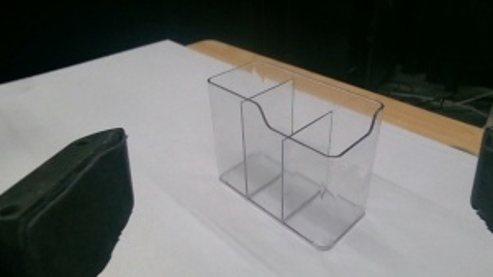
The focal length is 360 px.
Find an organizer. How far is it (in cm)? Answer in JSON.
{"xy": [295, 177], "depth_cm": 25.1}
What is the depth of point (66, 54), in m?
1.17
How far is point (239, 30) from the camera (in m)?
1.61
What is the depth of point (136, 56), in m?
0.63
